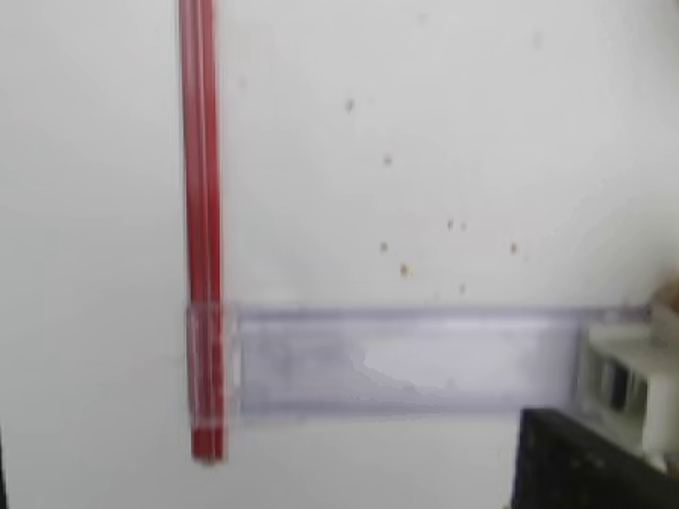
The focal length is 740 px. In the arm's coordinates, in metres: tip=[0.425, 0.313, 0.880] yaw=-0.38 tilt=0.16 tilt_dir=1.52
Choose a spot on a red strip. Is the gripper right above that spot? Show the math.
Red strip: at (200, 128)
Going straight down, the gripper lands at: (273, 299)
Gap right in the picture ~ -0.022 m
Gap up in the picture ~ 0.054 m
Picture right, in the arm's axes = (cos(yaw), sin(yaw)) = (cos(-0.38), sin(-0.38)) = (0.929, -0.371)
Picture up, in the arm's axes = (-sin(yaw), cos(yaw)) = (0.371, 0.929)
Move = gap right * picture right + gap up * picture up = -0.022 * (0.929, -0.371) + 0.054 * (0.371, 0.929) = (0.000, 0.058) m
Target = tip + move = (0.425, 0.313) + (0.000, 0.058) = (0.425, 0.371) m
Distance to move = sqrt(0.000**2 + 0.058**2) = 0.058 m
Lined up (within 0.02 m)? 0.058 >= 0.02, so no
